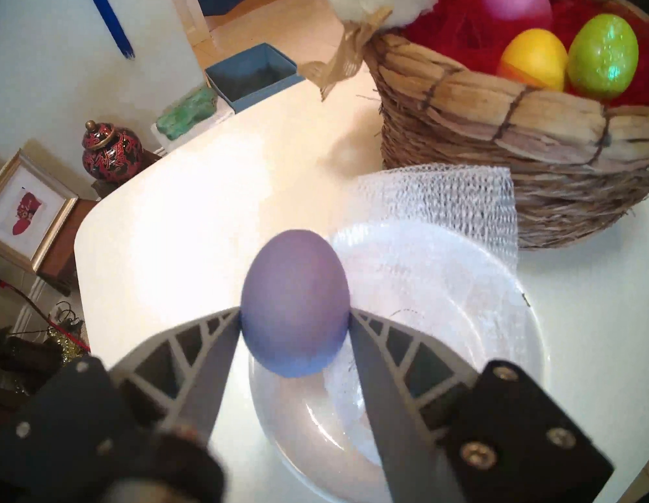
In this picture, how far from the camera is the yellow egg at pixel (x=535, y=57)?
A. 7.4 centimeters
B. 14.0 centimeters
B.
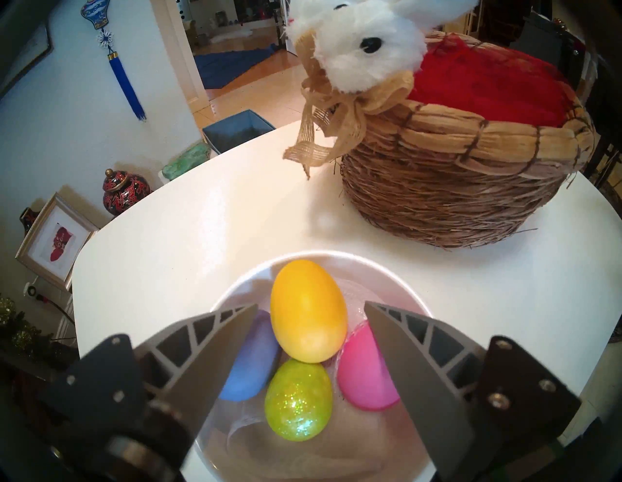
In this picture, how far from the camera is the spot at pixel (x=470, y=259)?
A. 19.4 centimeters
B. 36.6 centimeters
A.
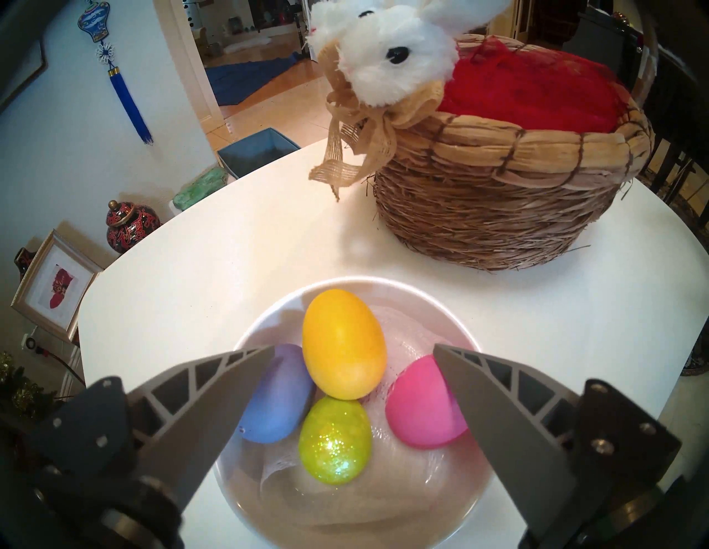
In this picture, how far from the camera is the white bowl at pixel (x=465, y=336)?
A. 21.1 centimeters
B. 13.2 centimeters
B.
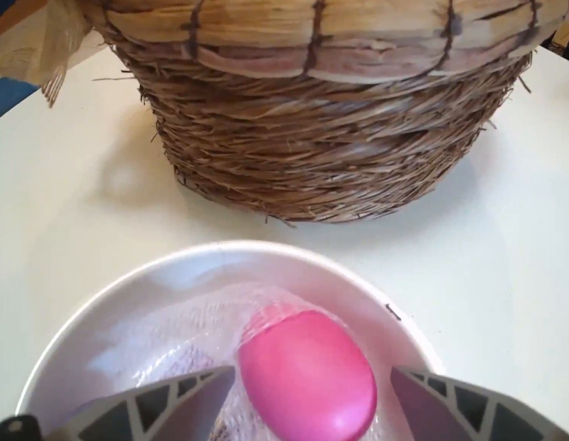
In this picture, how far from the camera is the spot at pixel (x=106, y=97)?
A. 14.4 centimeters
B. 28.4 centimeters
B.
